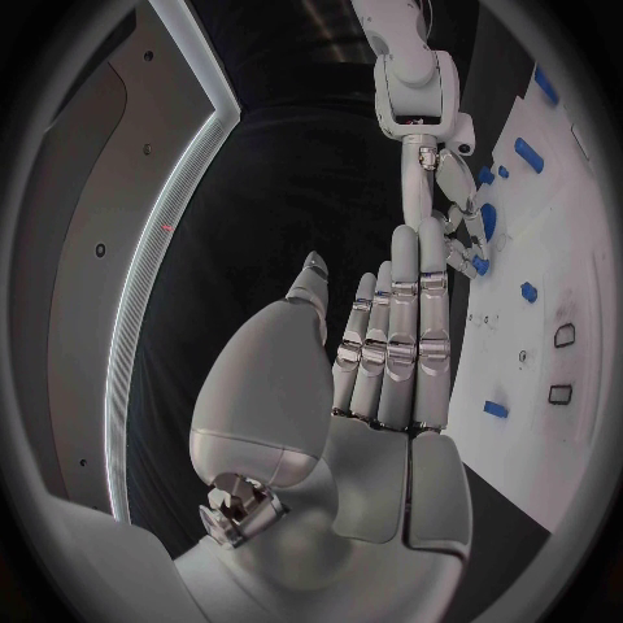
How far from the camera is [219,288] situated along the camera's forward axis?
2.399 ft

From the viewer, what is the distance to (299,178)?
0.713 m

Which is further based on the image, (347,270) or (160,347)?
(160,347)

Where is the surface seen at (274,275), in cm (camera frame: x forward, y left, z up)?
(67.1, 15.0, 12.0)

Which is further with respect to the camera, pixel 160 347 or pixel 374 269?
pixel 160 347

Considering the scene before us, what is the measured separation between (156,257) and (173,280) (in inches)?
10.53

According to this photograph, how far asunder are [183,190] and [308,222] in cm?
92.7

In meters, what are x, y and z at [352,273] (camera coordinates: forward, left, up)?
(0.603, -0.134, 0.116)

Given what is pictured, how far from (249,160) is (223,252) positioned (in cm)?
47.0

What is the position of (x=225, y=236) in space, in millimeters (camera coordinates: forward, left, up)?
(769, 426, 302)

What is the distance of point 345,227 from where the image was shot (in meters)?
0.631

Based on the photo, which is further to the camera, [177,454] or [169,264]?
[169,264]

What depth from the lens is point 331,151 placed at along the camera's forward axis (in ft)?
2.282

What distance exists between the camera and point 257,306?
673 mm

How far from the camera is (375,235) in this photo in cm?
60.1

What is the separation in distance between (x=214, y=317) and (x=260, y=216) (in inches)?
16.23

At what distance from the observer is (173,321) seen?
792 millimetres

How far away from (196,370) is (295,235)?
65.4 cm

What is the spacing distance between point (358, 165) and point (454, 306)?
25.69 inches

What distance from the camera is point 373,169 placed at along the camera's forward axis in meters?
0.637

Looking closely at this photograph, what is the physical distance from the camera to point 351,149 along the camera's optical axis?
67.4 cm
